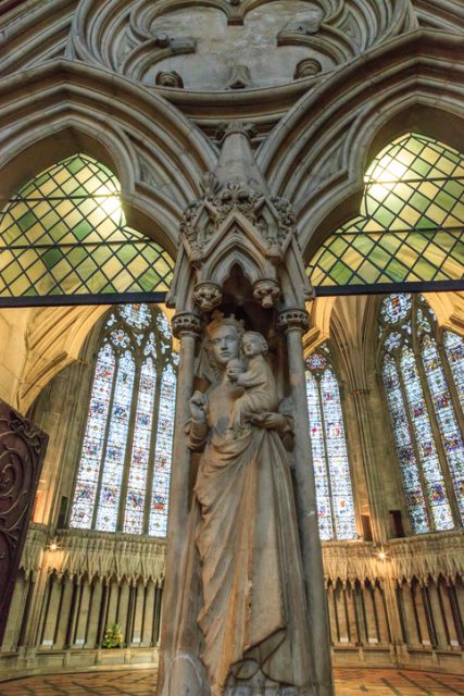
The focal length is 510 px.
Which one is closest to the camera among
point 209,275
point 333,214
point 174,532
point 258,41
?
point 174,532

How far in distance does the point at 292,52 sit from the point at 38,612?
481 inches

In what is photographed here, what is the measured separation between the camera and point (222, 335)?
370cm

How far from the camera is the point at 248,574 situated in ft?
9.22

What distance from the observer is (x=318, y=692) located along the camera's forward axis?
9.20ft

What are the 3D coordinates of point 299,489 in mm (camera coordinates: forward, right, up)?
(3332, 442, -930)

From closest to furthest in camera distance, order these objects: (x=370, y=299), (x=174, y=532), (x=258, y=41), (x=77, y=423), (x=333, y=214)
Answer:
1. (x=174, y=532)
2. (x=333, y=214)
3. (x=258, y=41)
4. (x=77, y=423)
5. (x=370, y=299)

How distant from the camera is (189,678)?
2.82 m

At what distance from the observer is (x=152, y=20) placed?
701cm

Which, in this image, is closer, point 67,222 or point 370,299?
point 67,222

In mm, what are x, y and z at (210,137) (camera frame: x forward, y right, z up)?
(5652, -242, 2339)

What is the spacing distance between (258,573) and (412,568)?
38.4 ft

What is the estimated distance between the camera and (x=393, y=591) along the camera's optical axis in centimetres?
1305

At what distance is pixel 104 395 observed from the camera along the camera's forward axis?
15.1m

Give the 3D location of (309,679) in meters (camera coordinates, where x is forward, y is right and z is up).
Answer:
(2.73, 0.41, -1.78)

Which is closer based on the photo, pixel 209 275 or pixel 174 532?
pixel 174 532

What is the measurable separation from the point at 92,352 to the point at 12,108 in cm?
993

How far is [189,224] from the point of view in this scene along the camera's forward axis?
4293 millimetres

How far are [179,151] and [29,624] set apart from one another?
35.9 feet

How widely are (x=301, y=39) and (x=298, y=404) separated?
510cm

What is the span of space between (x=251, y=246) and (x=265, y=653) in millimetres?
2757

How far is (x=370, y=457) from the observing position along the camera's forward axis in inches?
580

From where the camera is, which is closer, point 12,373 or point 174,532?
point 174,532
